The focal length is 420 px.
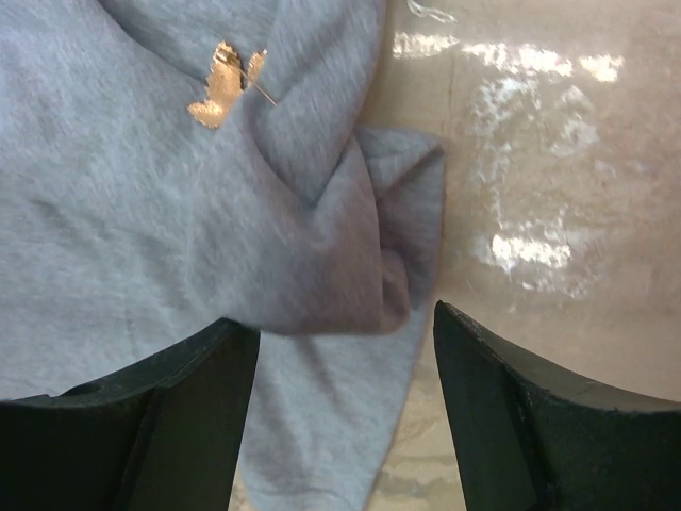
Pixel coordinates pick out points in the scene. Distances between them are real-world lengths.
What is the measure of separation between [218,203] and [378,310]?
65mm

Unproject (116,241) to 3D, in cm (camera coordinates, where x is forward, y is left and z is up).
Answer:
(20.5, 11.5, 1.0)

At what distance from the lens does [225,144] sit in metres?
0.135

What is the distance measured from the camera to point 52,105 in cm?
17.8

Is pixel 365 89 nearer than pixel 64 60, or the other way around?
pixel 365 89

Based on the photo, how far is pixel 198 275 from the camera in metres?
0.131

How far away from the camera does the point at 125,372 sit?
0.085 metres

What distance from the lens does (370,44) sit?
14.1 centimetres

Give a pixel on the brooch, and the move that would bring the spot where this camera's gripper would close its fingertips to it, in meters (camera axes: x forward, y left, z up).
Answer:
[225, 86], offset (0.003, 0.044, 0.082)

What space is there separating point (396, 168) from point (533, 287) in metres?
0.079

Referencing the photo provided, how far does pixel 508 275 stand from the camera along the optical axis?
0.580ft

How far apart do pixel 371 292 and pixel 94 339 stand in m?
0.178

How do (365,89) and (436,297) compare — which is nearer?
(365,89)

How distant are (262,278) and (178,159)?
0.079 metres

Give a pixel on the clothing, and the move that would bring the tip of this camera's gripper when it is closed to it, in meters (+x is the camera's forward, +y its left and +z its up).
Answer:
(351,245), offset (-0.010, -0.002, 0.023)

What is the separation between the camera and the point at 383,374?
8.12 inches

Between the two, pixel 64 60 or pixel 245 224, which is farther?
pixel 64 60

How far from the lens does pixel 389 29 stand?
151mm

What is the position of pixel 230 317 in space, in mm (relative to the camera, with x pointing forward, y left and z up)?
(125, 36, -17)
